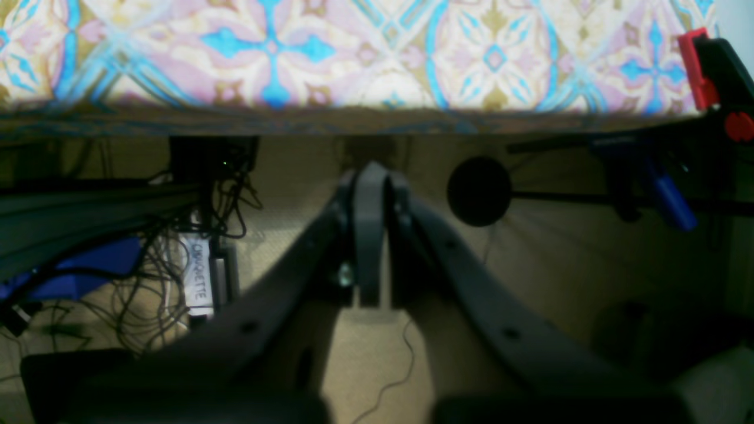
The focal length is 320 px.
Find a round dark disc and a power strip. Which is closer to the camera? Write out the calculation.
Round dark disc: at (479, 191), depth ≈ 103.1 cm
Power strip: at (197, 277), depth ≈ 80.0 cm
Depths: 80.0 < 103.1
Closer to the camera: power strip
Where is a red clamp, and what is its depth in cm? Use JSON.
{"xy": [698, 66], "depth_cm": 22.6}
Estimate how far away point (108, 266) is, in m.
0.340
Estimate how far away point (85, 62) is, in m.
0.139
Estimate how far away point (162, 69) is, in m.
0.147
